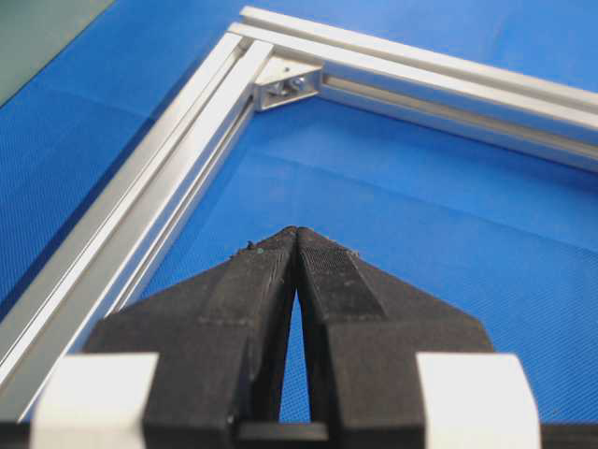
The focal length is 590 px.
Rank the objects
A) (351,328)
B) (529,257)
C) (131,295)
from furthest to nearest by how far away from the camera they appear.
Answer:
(529,257)
(131,295)
(351,328)

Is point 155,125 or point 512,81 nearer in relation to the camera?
point 155,125

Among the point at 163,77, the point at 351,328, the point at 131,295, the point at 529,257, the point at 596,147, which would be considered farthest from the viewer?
the point at 163,77

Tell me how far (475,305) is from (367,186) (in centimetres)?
8.1

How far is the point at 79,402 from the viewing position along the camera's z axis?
0.064 meters

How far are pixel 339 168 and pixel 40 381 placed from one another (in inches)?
6.94

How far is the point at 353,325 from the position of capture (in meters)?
0.074

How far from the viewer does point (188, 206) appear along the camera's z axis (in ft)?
0.927

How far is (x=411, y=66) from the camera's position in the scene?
0.335 metres

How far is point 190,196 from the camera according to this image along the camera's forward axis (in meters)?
0.286

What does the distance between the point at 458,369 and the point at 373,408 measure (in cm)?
1.2

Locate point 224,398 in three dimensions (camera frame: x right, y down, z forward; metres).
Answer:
(-0.007, 0.019, 0.064)

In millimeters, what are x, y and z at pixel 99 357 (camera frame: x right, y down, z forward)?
(-22, 16, 69)

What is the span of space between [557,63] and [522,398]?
1.217 feet

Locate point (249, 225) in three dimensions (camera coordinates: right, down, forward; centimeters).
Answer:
(-1.9, 0.2, 28.7)

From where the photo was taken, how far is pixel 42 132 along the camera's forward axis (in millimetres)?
322

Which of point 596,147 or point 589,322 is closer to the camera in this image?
point 589,322

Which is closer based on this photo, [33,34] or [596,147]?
[596,147]

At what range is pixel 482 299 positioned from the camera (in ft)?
0.872

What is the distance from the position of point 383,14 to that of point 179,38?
14.1cm

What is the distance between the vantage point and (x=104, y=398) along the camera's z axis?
0.210 feet

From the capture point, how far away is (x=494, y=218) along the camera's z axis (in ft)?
0.974

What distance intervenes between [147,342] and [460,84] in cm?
28.2
